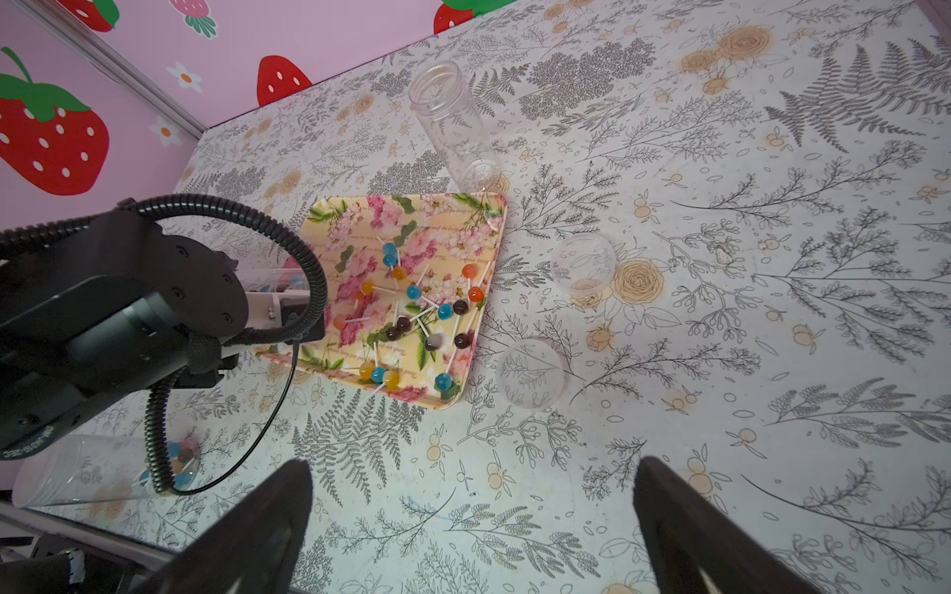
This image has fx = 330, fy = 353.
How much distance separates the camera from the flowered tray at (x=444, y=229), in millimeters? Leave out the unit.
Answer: 381
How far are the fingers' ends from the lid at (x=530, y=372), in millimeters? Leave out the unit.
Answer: 198
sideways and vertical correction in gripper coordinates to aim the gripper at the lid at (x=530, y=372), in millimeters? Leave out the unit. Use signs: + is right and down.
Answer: [50, 98]
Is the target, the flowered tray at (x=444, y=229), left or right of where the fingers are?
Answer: left
